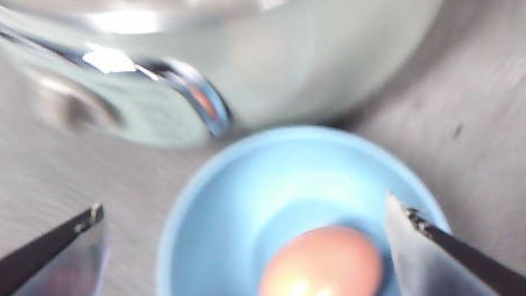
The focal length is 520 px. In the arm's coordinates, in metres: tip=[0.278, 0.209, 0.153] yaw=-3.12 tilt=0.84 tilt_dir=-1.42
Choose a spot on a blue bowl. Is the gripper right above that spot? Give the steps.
Blue bowl: pixel (209, 224)
Spot straight below the gripper: (280, 283)
Error right in the image: about -0.032 m
Error up in the image: about 0.027 m
Image right, in the arm's axes = (cos(yaw), sin(yaw)) = (cos(-3.12), sin(-3.12)) = (-1.000, -0.022)
Image up, in the arm's axes = (-sin(yaw), cos(yaw)) = (0.022, -1.000)
Move = error right * image right + error up * image up = -0.032 * (-1.000, -0.022) + 0.027 * (0.022, -1.000) = (0.033, -0.026) m
Goal = tip + move = (0.278, 0.209) + (0.033, -0.026) = (0.311, 0.183) m
Length of the move = sqrt(0.033^2 + (-0.026)^2) = 0.042 m
Lined up (within 0.02 m)? 0.042 >= 0.02, so no
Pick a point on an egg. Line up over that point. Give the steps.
Egg: pixel (322, 280)
Spot straight below the gripper: (280, 283)
Error right in the image: about 0.019 m
Error up in the image: about 0.001 m
Image right, in the arm's axes = (cos(yaw), sin(yaw)) = (cos(-3.12), sin(-3.12)) = (-1.000, -0.022)
Image up, in the arm's axes = (-sin(yaw), cos(yaw)) = (0.022, -1.000)
Move = error right * image right + error up * image up = 0.019 * (-1.000, -0.022) + 0.001 * (0.022, -1.000) = (-0.019, -0.001) m
Goal = tip + move = (0.278, 0.209) + (-0.019, -0.001) = (0.259, 0.208) m
Length of the move = sqrt((-0.019)^2 + (-0.001)^2) = 0.019 m
Already lined up (within 0.02 m)? 0.019 < 0.02, so yes
